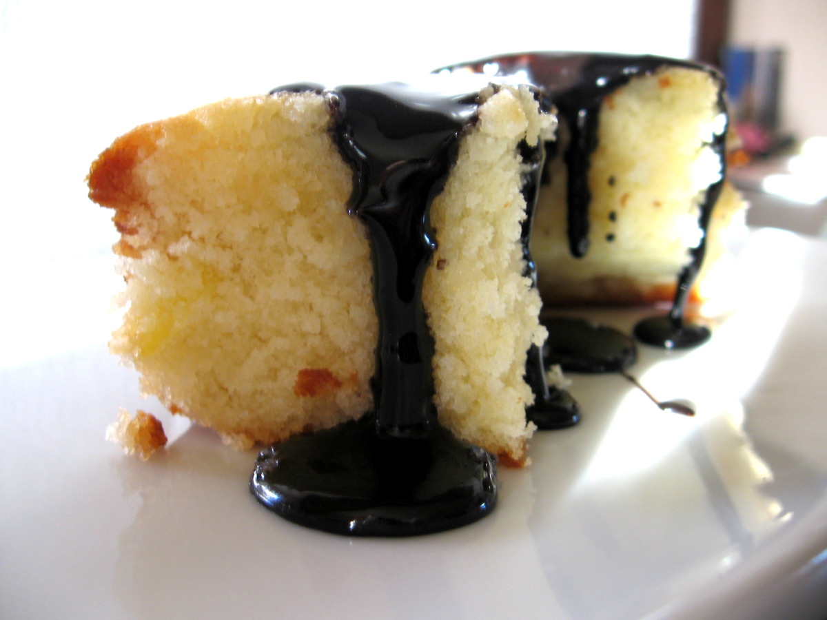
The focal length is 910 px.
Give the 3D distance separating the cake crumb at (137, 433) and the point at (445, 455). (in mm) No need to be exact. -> about 42 mm
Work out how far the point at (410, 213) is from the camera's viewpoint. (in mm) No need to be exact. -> about 113 mm
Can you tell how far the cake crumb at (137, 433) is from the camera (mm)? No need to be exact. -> about 122 mm
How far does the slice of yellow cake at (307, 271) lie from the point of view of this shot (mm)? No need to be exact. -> about 123 mm
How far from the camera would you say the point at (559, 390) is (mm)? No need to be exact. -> about 136 mm
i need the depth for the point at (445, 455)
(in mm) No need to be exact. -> about 115 mm
